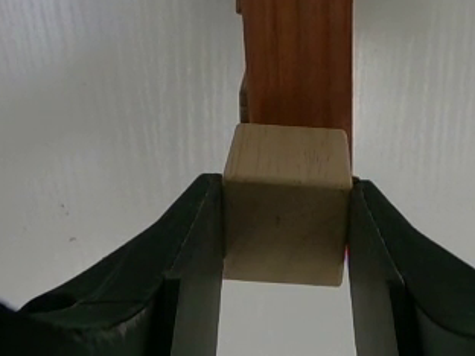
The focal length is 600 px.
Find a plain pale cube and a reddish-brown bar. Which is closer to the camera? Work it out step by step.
Plain pale cube: at (285, 204), depth ≈ 13.8 cm
Reddish-brown bar: at (296, 40), depth ≈ 16.3 cm
Comparison: 13.8 < 16.3
Closer to the camera: plain pale cube
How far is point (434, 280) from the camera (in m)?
0.083
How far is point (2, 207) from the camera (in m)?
0.274
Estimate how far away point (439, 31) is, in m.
0.235
